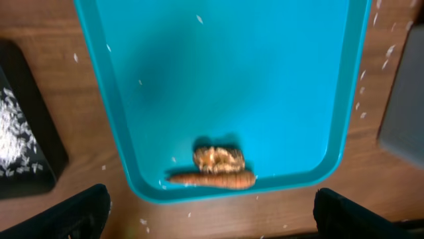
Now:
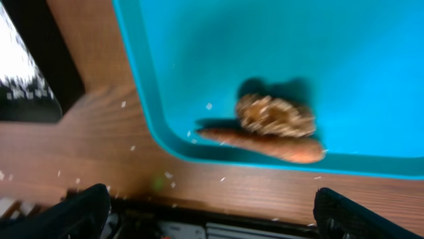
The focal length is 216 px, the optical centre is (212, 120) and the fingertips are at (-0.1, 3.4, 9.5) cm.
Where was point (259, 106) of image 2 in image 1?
[208, 154]
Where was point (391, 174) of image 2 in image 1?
[298, 185]
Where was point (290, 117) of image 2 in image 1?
[229, 158]
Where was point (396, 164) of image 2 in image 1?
[300, 178]
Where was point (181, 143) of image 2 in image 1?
[154, 190]
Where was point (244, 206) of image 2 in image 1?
[210, 235]
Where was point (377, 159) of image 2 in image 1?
[288, 176]
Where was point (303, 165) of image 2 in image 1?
[244, 190]
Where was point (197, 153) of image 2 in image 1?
[167, 196]
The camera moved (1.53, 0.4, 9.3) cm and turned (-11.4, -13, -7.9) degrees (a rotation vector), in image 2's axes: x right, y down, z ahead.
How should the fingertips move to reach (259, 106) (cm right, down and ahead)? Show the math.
In image 1: (208, 154)
Lens distortion: small
Without the rotation = (208, 154) rotated by (11.4, 13, 7.9) degrees = (256, 113)
Disparity in y = 113 − 106 = 7 px, too small to triangulate
Estimated depth ≈ 18.5 cm
Right of the camera = (x − centre x) × depth / focal length = (259 − 212) × 18.5 / 216 = 4.0 cm
Down from the camera = (y − centre y) × depth / focal length = (106 − 120) × 18.5 / 216 = -1.2 cm
From the fingertips = (right, down, depth) − fingertips = (4.0, -1.2, 18.5) − (-0.1, 3.4, 9.5) = (4.1, -4.6, 9.0) cm
Between the fingers? no
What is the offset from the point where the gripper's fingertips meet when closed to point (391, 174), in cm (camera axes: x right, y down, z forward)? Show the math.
In image 1: (298, 185)
Lens distortion: too large to triangulate
Estimated depth ≈ 20.0 cm
Right of the camera ≈ 16.8 cm
Down from the camera ≈ 5.1 cm
From the fingertips = (right, down, depth) − fingertips = (16.8, 5.1, 20.0) − (-0.1, 3.4, 9.5) = (16.9, 1.7, 10.5) cm
Between the fingers? no
